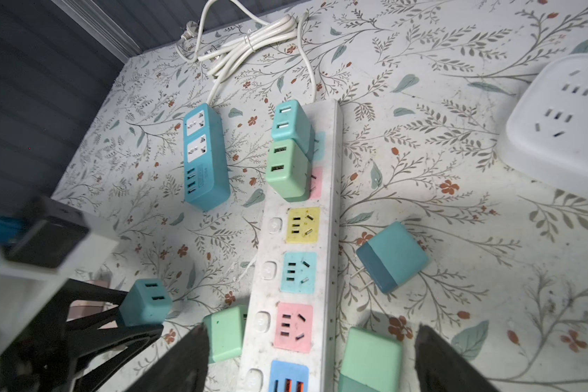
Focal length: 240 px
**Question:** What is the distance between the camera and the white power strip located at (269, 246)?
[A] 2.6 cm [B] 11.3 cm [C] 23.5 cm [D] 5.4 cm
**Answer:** C

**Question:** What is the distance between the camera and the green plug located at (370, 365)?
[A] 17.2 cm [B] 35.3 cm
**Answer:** A

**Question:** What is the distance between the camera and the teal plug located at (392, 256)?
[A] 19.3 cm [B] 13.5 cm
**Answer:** A

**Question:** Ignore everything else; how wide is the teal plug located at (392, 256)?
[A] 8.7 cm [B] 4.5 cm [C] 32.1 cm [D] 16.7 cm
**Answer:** B

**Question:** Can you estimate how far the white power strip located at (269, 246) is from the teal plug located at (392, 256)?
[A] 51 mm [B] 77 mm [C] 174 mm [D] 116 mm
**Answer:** D

